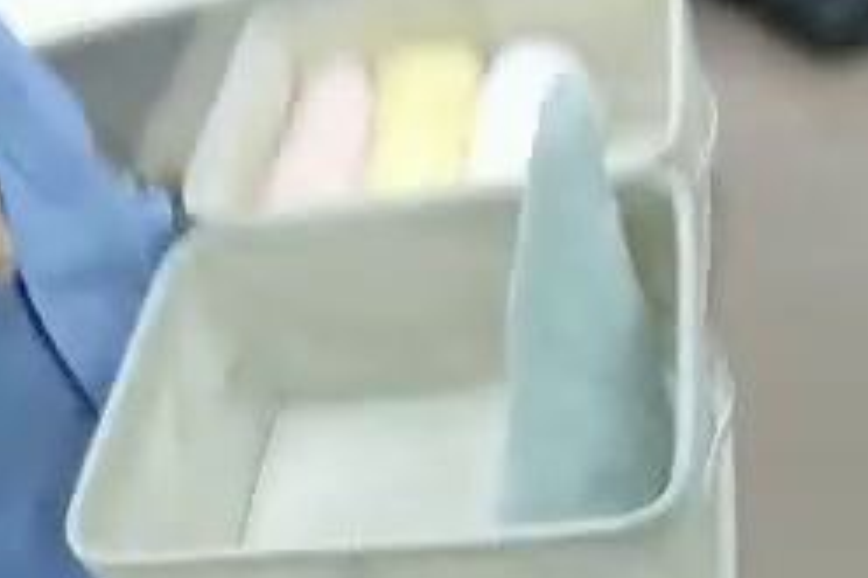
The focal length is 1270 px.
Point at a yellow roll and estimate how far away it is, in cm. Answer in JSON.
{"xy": [428, 82], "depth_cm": 80.9}
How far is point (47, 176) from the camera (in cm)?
72.5
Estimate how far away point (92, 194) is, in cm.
76.0
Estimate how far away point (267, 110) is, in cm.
79.0
